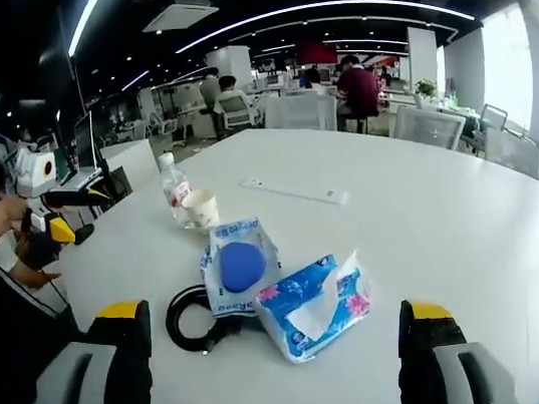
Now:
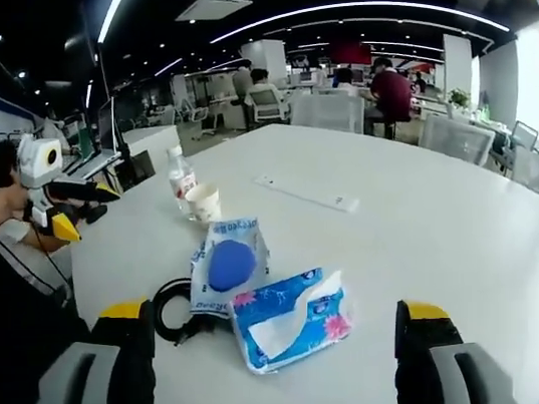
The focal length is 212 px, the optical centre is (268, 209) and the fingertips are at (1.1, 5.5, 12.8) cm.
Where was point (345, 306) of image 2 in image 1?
[362, 284]
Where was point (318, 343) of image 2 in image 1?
[346, 322]
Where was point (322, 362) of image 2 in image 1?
[352, 340]
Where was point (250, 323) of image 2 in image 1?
[285, 312]
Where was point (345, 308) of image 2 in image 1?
[362, 286]
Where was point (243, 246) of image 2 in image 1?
[249, 245]
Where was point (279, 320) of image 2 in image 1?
[311, 304]
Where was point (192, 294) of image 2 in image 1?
[210, 299]
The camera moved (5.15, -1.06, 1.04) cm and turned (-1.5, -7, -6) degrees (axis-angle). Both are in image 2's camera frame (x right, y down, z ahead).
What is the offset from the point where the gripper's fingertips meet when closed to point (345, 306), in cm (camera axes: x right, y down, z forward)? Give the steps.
Match in image 1: (362, 284)
Lens distortion: noticeable, but triangulation still works here
Corrected for the turn = (362, 284) rotated by (1.5, 7, 6) degrees = (385, 294)
Shift in x = 385 - 345 = 40 px
Pixels from centre = 385 - 268 = 117 px
Depth = (focal length * move right - pixels from centre * move ahead) / shift = (212 * 5.15 - 117 * 1.04) / 40 = (1091.8 - 121.68) / 40 = 970.12 / 40 = 24.3 cm
Right of the camera ≈ 10.0 cm
Down from the camera ≈ 12.8 cm
From the fingertips = (right, down, depth) - fingertips = (10.0, 12.8, 24.3) - (1.1, 5.5, 12.8) = (8.9, 7.3, 11.5) cm
Would the fingertips close on that exact spot? no
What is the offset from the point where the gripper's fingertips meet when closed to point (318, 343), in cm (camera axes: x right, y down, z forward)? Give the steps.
Match in image 1: (346, 322)
Lens distortion: noticeable, but triangulation still works here
Corrected for the turn = (346, 322) rotated by (1.5, 7, 6) degrees = (363, 330)
Shift in x = 363 - 318 = 45 px
Pixels from centre = 363 - 268 = 95 px
Depth = (focal length * move right - pixels from centre * move ahead) / shift = (212 * 5.15 - 95 * 1.04) / 45 = (1091.8 - 98.8) / 45 = 993 / 45 = 22.1 cm
Right of the camera ≈ 6.2 cm
Down from the camera ≈ 16.8 cm
From the fingertips = (right, down, depth) - fingertips = (6.2, 16.8, 22.1) - (1.1, 5.5, 12.8) = (5.1, 11.3, 9.3) cm
Would the fingertips close on that exact spot? no
